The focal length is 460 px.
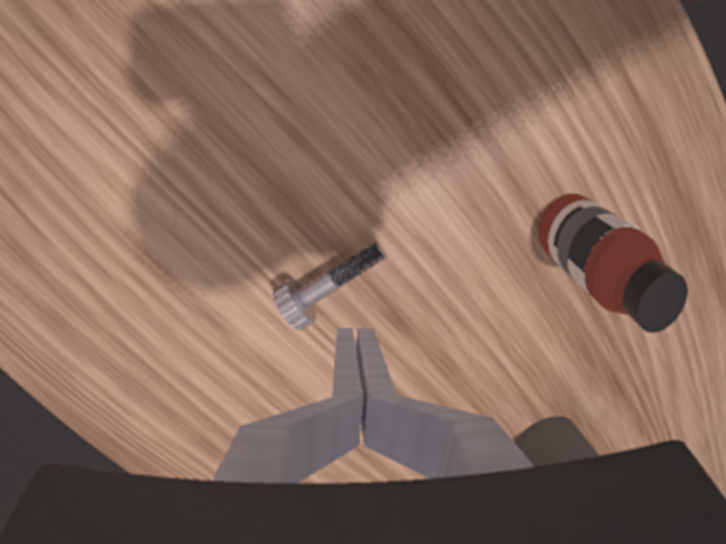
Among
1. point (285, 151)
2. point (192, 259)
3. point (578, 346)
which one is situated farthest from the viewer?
point (578, 346)

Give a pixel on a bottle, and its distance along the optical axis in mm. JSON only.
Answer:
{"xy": [613, 262], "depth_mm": 194}

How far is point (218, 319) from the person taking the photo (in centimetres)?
27.4

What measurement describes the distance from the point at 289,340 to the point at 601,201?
0.213 m

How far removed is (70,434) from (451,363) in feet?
5.114

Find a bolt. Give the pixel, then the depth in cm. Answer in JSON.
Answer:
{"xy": [322, 286], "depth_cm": 24.8}

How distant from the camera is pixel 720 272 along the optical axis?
0.292m

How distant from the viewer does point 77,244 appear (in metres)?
0.245

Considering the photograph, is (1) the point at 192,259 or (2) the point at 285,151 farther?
(1) the point at 192,259

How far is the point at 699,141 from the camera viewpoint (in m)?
0.247

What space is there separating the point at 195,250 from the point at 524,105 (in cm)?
20.2

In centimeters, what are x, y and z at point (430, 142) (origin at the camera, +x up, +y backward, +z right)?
(6.8, -23.9, 3.6)

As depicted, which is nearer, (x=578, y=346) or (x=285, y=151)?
(x=285, y=151)

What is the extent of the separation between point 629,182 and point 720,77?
1.224m

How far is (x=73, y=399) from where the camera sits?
11.62 inches

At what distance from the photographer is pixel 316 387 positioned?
301 mm

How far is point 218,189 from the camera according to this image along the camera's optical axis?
0.241 m

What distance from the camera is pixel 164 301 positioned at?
266mm

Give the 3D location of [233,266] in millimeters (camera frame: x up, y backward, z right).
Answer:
(3, -260, -74)
